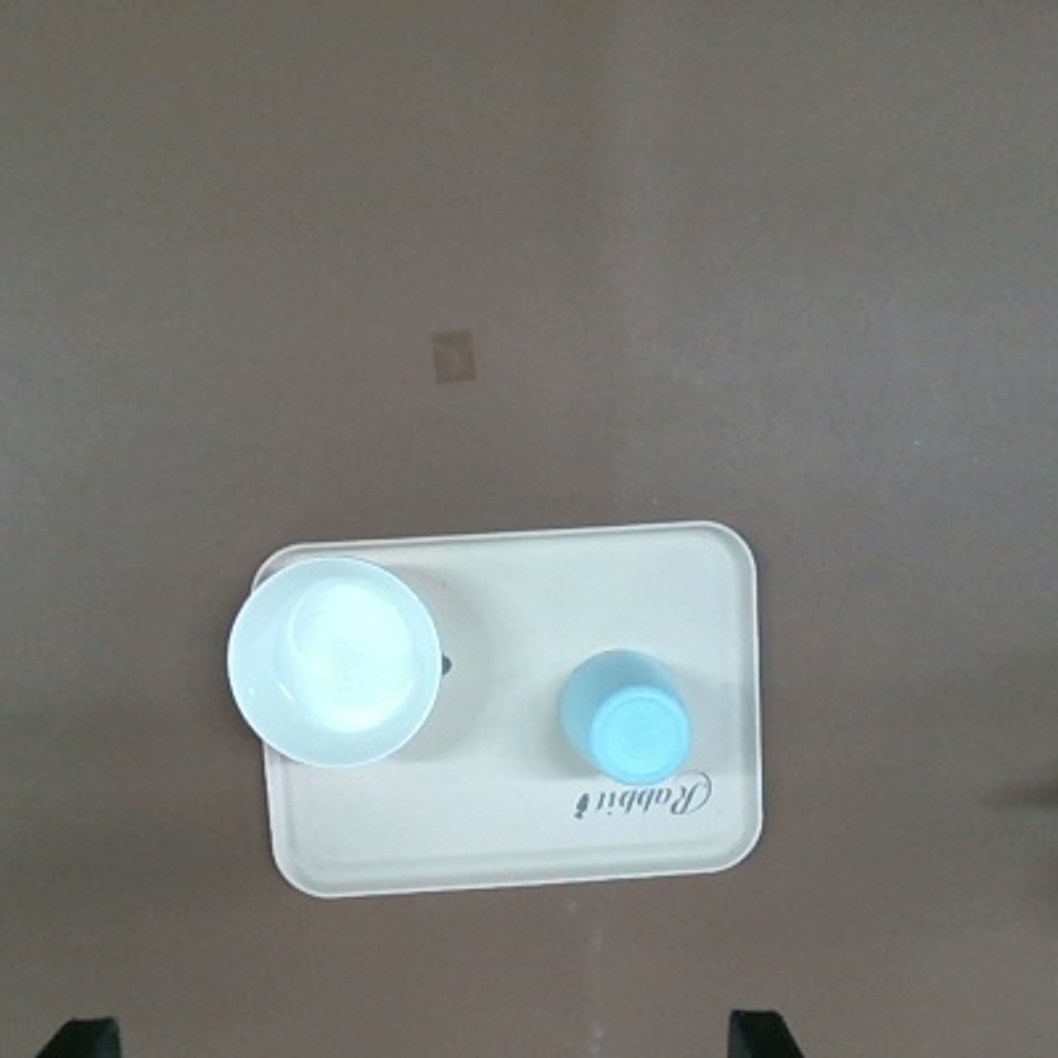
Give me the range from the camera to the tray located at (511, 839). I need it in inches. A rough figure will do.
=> 26 in.
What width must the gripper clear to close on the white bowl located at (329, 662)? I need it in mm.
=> 119 mm.
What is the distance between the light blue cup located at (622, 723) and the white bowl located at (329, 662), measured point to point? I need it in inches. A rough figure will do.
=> 7 in.
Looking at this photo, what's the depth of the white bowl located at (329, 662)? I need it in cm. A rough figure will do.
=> 62 cm.
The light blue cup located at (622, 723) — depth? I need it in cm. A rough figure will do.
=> 55 cm.
